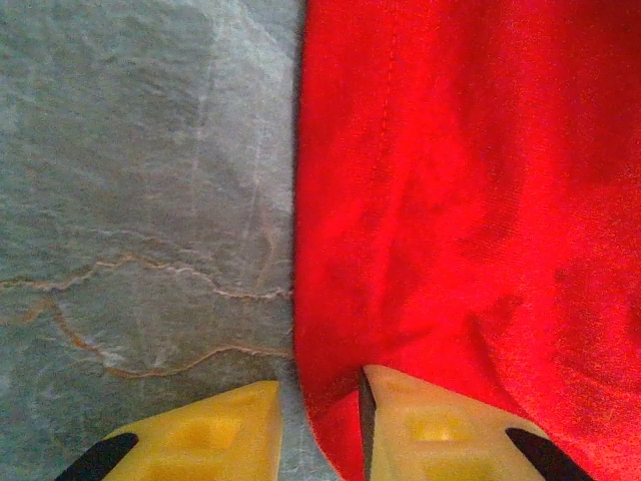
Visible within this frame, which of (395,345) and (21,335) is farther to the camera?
(395,345)

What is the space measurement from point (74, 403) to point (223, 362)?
2.8cm

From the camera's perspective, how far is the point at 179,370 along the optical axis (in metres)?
0.080

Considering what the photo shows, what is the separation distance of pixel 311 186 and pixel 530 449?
2.21 inches

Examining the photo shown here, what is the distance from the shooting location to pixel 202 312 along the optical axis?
78 mm

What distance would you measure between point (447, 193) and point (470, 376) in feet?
0.159

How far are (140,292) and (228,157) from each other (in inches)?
1.15

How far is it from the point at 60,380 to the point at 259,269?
4.1 centimetres

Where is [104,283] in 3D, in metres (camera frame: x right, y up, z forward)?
(-0.037, -0.007, 0.068)

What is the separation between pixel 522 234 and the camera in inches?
3.46

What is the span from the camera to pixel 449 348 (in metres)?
0.096

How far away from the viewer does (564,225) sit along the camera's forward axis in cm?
9.3

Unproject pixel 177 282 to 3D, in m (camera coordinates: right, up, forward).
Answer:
(-0.026, -0.008, 0.074)

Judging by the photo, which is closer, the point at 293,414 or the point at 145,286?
the point at 145,286

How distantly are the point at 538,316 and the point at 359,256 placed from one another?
0.052 m

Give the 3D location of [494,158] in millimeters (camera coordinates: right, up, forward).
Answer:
(38, 18, 83)

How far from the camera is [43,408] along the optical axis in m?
0.071

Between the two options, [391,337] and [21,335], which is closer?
[21,335]

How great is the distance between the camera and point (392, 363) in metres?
0.094

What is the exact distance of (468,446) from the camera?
6.0 cm

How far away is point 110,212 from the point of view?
0.065 metres
